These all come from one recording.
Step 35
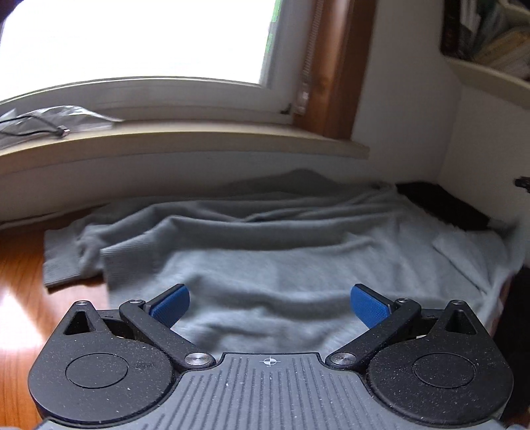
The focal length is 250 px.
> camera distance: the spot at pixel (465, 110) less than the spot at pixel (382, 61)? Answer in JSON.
{"result": false}
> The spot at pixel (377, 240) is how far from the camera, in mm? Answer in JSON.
{"result_mm": 347}
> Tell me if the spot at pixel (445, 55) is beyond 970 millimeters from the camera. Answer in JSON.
{"result": false}
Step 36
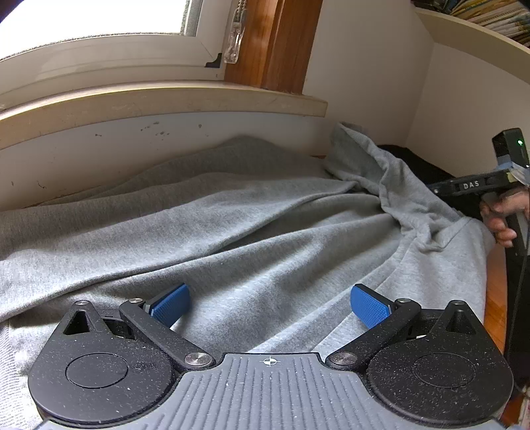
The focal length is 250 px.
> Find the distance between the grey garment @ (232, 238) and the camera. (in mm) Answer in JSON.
{"result_mm": 187}
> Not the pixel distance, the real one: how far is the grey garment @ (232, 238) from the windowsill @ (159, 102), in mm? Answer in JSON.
{"result_mm": 154}
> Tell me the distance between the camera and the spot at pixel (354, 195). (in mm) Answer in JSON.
{"result_mm": 284}
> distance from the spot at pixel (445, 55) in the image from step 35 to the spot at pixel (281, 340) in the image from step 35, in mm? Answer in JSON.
{"result_mm": 855}
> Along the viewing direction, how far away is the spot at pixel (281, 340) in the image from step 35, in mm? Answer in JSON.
{"result_mm": 184}
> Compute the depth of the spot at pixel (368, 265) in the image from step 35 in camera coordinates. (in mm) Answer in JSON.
{"result_mm": 290}
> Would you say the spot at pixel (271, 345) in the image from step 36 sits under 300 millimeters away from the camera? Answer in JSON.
{"result": true}
